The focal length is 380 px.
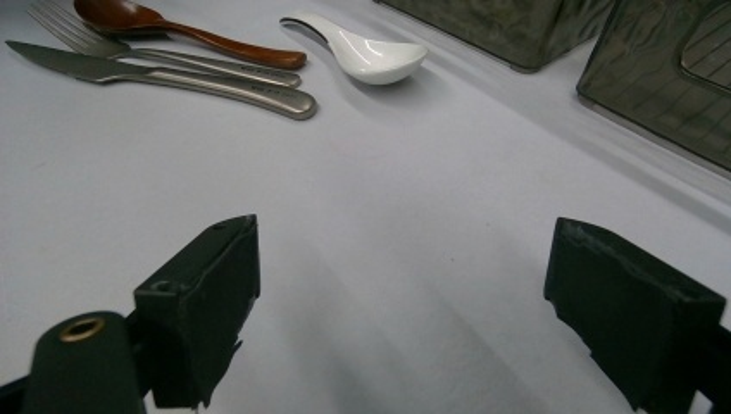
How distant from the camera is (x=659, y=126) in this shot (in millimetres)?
171

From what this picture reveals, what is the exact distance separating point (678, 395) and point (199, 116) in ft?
0.71

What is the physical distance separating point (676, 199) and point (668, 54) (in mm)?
60

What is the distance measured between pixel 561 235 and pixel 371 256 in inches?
2.90

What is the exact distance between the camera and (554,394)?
10.9 centimetres

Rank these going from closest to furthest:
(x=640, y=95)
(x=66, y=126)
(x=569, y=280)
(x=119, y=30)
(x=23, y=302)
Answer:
(x=569, y=280), (x=23, y=302), (x=640, y=95), (x=66, y=126), (x=119, y=30)

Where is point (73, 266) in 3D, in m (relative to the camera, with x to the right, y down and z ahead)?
(-0.115, 0.023, 0.146)

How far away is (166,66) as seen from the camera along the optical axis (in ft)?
0.77

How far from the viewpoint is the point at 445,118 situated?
19.3 cm

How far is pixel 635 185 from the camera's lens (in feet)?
0.52

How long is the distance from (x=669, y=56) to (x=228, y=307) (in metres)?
0.19

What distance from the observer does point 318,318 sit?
12.8cm

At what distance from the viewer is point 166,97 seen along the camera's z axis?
21.7 centimetres

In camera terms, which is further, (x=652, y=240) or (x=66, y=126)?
(x=66, y=126)

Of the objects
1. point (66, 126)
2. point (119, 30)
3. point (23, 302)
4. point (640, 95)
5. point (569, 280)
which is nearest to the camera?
point (569, 280)

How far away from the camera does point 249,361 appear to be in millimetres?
119

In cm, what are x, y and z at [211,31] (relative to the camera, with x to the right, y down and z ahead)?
(-11.1, -12.6, 26.8)

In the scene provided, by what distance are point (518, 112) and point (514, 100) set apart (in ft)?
0.04

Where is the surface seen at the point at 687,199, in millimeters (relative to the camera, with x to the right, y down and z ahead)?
(132, -3, 153)

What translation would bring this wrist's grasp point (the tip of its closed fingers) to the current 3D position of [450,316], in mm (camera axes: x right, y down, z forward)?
(20, 30, 14)

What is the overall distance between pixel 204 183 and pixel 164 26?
14.9cm

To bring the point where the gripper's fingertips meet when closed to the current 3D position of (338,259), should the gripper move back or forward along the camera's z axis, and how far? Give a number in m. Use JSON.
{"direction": "forward", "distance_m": 0.030}

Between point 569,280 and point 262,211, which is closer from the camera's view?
point 569,280

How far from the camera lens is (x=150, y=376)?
6.3 cm

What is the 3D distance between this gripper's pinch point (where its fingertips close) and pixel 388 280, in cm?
3.1

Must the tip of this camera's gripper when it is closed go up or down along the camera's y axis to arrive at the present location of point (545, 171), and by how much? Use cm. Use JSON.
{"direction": "up", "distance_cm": 2.2}
